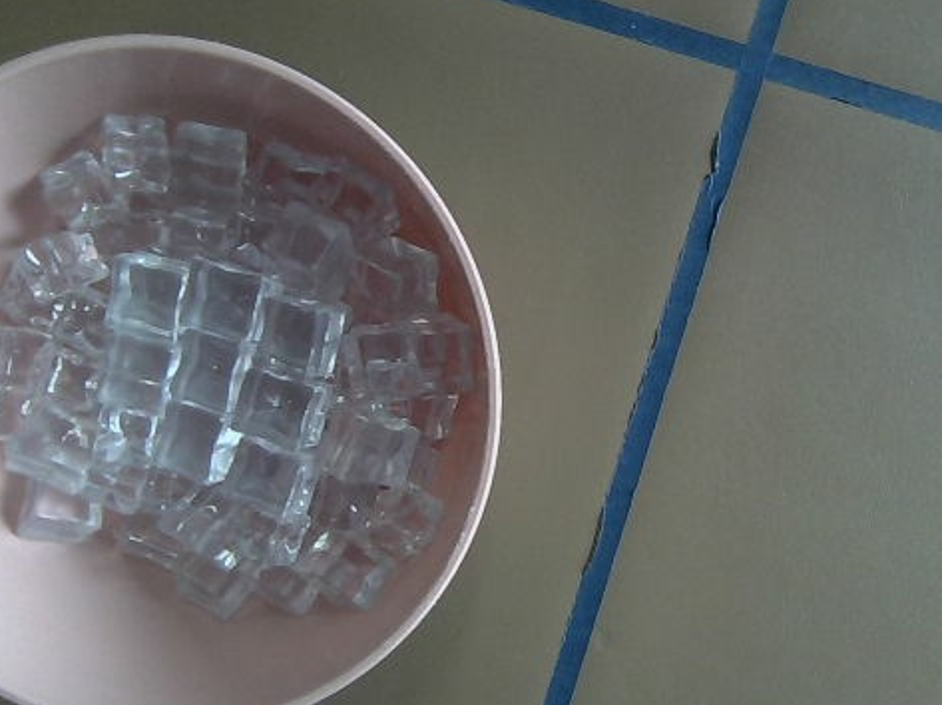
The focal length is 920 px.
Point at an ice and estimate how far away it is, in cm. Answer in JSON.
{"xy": [138, 152], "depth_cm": 30.0}
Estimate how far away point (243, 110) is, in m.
0.29
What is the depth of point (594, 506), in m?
0.36
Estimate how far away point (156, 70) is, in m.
0.27
